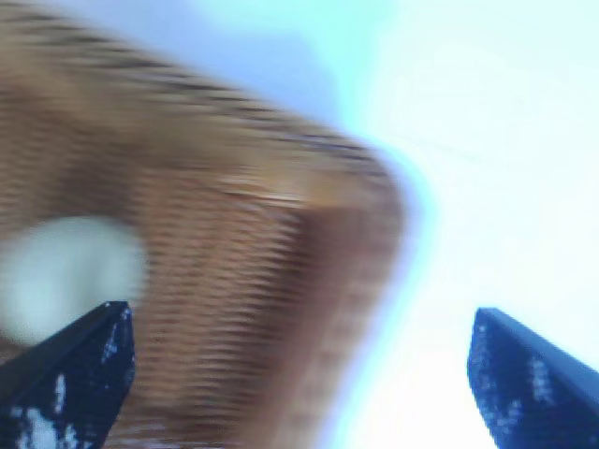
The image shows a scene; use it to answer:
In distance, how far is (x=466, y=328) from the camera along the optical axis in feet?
0.792

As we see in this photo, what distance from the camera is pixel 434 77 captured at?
246 mm

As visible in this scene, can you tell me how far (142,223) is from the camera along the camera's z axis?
238 mm

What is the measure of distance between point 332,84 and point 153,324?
0.490 ft

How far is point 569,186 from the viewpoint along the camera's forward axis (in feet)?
0.803

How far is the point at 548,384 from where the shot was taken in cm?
8.9

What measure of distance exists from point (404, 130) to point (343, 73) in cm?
4.3

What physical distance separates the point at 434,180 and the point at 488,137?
0.035 m

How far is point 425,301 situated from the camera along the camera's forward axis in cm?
24.1

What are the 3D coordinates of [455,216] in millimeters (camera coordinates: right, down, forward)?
(77, 1, 243)

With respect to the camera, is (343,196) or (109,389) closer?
(109,389)

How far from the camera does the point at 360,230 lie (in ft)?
0.784

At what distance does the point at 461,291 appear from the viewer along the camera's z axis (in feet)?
0.794

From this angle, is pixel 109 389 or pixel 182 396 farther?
pixel 182 396

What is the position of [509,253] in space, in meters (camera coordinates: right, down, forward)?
(0.104, 0.020, 0.243)

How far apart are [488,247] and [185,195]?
0.154 meters

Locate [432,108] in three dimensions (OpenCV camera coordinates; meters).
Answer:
(0.066, -0.054, 0.246)

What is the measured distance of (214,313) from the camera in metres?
0.238

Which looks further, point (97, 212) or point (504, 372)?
point (97, 212)

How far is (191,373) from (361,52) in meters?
0.182

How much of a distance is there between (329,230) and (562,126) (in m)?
0.130
